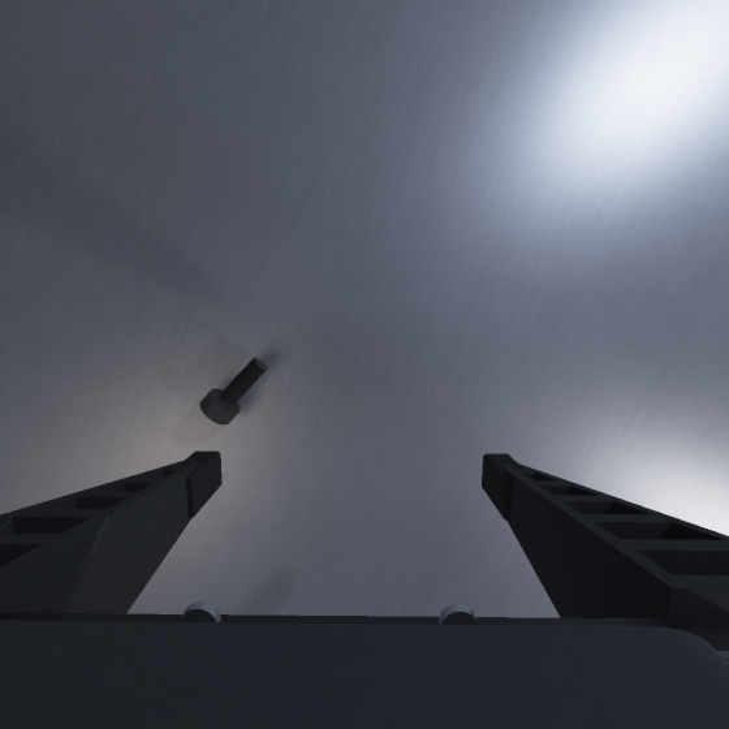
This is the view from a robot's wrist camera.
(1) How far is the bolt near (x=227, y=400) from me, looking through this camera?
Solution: 186 mm
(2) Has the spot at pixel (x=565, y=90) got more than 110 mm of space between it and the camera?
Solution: yes
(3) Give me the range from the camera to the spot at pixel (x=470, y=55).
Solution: 181 mm
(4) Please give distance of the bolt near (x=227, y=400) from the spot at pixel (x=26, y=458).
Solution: 128 mm
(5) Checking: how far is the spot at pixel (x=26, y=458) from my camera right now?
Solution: 203 mm
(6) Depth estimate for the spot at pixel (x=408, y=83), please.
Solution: 182 mm
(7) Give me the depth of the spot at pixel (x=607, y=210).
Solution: 190 mm
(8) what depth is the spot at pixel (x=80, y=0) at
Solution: 176 mm
